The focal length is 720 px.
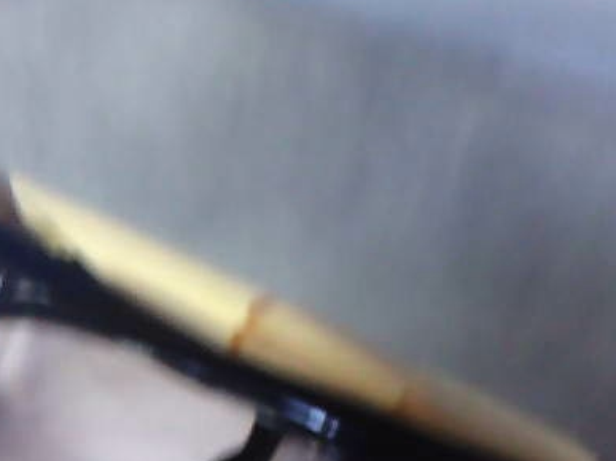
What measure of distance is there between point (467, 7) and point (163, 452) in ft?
0.306

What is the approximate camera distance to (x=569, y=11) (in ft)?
0.378

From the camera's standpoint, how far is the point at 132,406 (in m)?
0.132

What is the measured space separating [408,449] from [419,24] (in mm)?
70

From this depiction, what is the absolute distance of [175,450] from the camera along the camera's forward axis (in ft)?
0.420

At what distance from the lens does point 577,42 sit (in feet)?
0.374

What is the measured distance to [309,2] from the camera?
0.133 m

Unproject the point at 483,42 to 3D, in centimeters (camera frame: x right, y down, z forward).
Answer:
(2.9, -3.1, 12.0)

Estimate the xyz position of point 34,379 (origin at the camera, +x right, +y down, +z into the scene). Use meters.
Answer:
(-0.053, 0.029, 0.140)

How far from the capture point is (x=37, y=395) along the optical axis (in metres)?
0.139

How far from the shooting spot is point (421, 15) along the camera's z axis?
124 mm

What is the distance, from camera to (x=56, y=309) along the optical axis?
11.8 centimetres

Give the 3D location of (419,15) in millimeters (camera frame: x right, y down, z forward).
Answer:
(19, -37, 125)

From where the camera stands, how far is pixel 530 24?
0.117m
